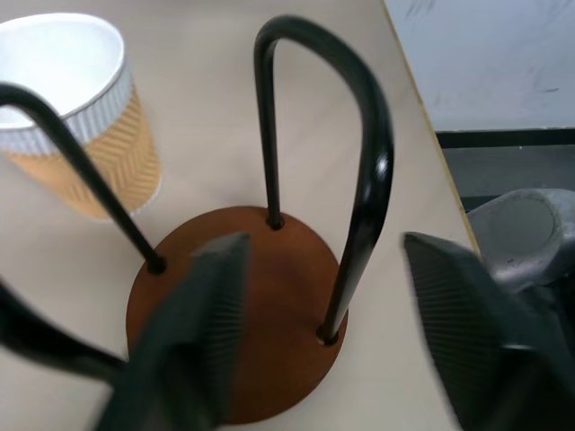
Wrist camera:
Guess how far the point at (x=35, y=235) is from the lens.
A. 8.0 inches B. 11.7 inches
A. 8.0 inches
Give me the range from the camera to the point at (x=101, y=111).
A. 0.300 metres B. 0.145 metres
B. 0.145 metres
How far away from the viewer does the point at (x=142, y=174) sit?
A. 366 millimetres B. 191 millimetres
B. 191 millimetres
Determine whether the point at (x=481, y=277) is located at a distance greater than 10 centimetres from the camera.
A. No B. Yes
A. No
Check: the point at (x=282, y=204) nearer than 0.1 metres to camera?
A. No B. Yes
A. No
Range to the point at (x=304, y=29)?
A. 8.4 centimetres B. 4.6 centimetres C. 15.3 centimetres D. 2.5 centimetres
A. 8.4 centimetres
